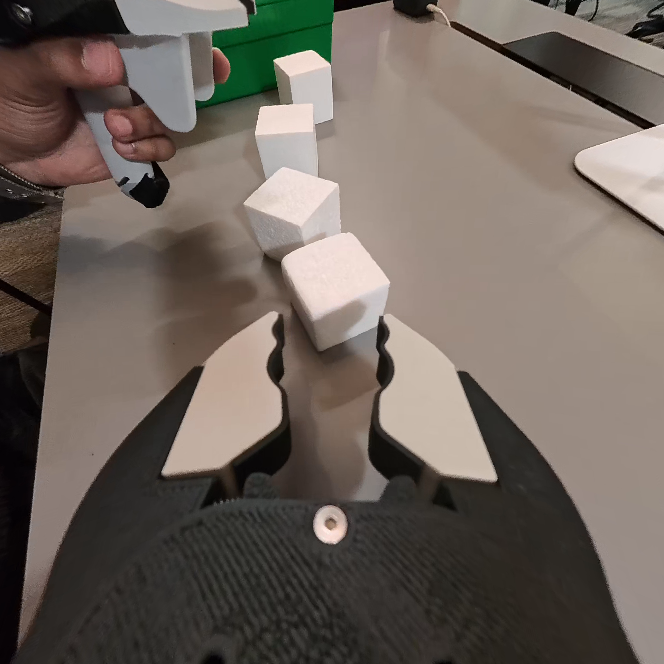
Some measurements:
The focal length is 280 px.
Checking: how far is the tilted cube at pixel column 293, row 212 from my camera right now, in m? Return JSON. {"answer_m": 0.186}
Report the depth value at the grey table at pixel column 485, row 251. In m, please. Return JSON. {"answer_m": 0.224}
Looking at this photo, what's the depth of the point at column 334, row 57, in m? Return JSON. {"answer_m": 0.417}
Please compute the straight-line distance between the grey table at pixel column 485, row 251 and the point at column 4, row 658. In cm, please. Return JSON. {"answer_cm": 37.5}
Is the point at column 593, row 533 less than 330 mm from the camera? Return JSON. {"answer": true}
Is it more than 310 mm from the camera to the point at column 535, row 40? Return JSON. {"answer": true}
